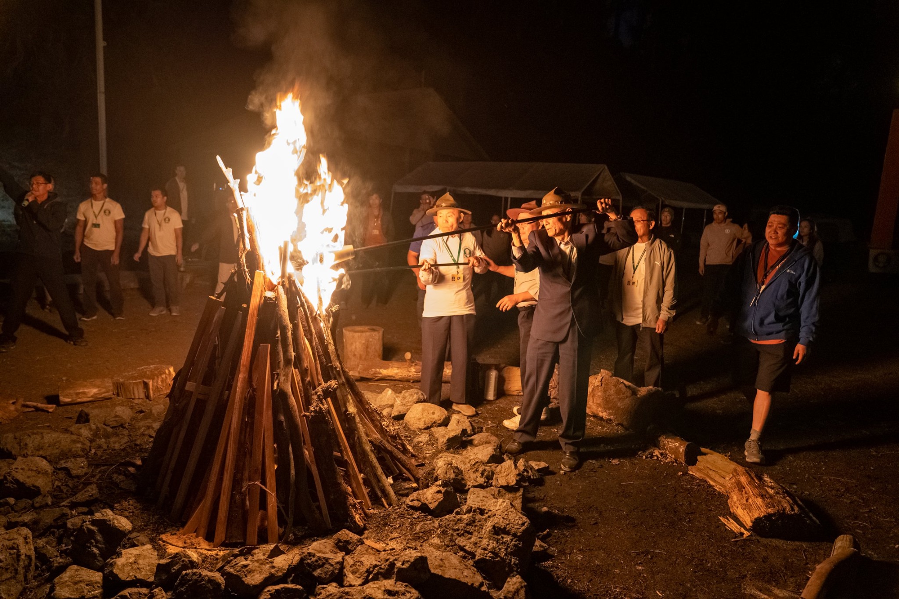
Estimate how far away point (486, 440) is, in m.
5.492
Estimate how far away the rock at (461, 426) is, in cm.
572.3
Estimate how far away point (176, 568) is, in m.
3.164
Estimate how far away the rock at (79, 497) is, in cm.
397.3
